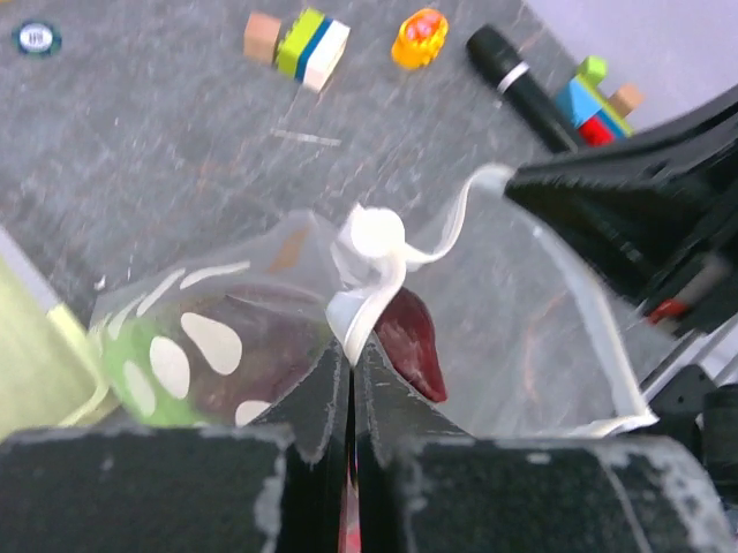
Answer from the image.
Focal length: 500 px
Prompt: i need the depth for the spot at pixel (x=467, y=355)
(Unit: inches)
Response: Estimated at 18 inches.

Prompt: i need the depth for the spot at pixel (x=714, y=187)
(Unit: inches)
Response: Estimated at 6 inches.

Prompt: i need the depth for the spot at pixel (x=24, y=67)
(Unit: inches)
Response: Estimated at 17 inches.

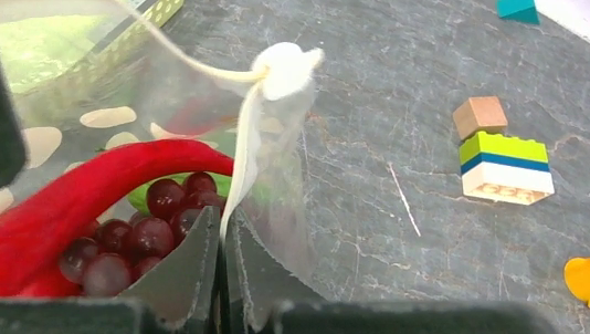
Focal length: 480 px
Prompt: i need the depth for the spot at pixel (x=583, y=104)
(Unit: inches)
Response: Estimated at 21 inches.

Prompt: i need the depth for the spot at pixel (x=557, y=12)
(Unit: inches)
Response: Estimated at 23 inches.

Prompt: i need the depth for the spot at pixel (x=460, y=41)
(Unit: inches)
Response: Estimated at 21 inches.

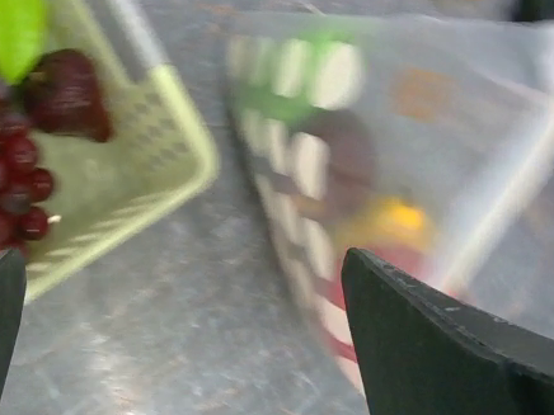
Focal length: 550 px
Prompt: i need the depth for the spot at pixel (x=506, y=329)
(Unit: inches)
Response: Estimated at 4 inches.

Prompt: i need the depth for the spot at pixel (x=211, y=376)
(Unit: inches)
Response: Estimated at 14 inches.

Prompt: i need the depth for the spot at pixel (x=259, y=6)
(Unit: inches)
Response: Estimated at 16 inches.

